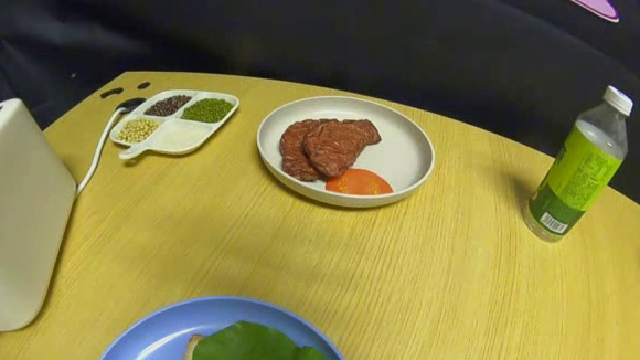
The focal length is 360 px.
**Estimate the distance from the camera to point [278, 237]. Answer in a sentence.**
Relative to the camera, point [278, 237] sits at a depth of 340 mm.

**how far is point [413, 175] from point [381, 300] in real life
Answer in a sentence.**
The vector from point [381, 300] to point [413, 175] has a length of 177 mm.

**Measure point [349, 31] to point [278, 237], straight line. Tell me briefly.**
Straight-line distance, point [349, 31] to point [278, 237]: 405 mm.

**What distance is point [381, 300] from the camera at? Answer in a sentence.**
In this image, the depth of point [381, 300] is roughly 292 mm.

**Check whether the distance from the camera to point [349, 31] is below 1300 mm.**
Yes.

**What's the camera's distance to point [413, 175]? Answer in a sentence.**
The image puts point [413, 175] at a depth of 407 mm.

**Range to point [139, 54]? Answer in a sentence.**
The estimated depth of point [139, 54] from the camera is 691 mm.

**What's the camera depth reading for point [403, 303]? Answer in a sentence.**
Looking through the camera, point [403, 303] is about 291 mm away.

